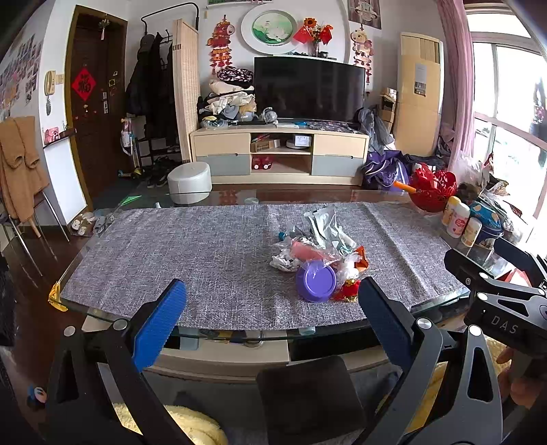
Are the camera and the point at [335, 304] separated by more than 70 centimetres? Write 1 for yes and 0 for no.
0

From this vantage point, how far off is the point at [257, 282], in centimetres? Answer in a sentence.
The point at [257, 282] appears at a camera distance of 38.3 centimetres.

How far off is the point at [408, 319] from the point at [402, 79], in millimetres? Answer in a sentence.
Between the point at [402, 79] and the point at [408, 319], the distance is 2306 millimetres.

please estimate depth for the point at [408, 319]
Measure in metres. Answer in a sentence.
The camera sees the point at [408, 319] at a depth of 0.067 metres.

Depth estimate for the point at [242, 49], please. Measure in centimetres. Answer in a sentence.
From the viewpoint of this photo, the point at [242, 49] is 156.8 centimetres away.

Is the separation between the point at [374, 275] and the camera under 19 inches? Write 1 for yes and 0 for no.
1

